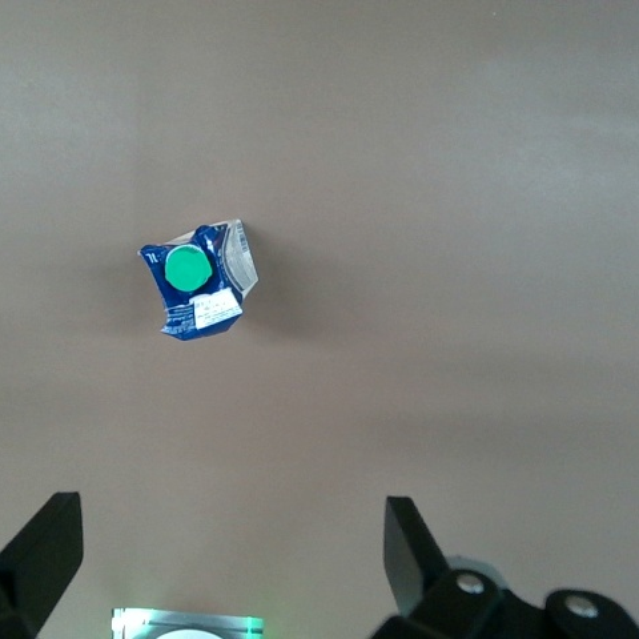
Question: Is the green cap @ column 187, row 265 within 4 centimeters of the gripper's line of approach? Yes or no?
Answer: No.

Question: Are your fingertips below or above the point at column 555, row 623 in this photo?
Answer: Above.

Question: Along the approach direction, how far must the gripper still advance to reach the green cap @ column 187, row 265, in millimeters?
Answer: ~218 millimeters.

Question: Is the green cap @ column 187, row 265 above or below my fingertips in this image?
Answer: Above.

